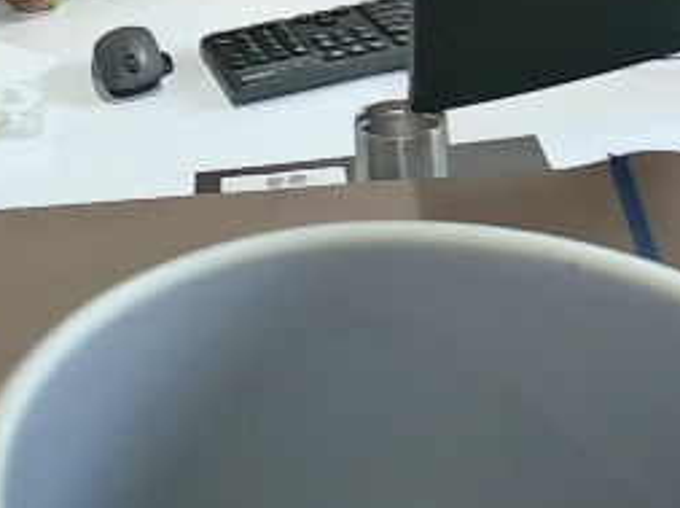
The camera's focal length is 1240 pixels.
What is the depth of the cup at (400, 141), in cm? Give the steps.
Physical span ≈ 5.4 cm
Edges: (356, 141), (447, 141)
Span in the image = 447 − 356 = 91 px
Distance = focal length × physical span / span in the image = 1240 × 5.4 / 91 = 73.6 cm
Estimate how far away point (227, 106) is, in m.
1.06
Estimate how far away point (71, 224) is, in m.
0.71
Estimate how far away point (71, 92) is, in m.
1.13
